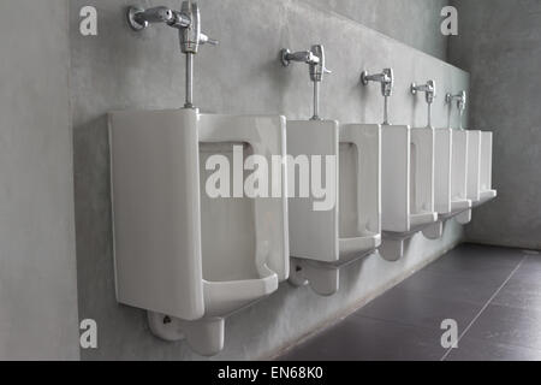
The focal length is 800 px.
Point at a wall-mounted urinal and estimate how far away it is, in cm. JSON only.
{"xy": [342, 183], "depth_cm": 323.6}
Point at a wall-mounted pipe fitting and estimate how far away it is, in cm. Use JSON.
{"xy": [314, 69], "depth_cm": 313.6}
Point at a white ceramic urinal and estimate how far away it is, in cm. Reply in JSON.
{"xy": [194, 223], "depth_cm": 235.2}
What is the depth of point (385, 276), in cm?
410.1
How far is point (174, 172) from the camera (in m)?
2.356
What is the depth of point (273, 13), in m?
3.053
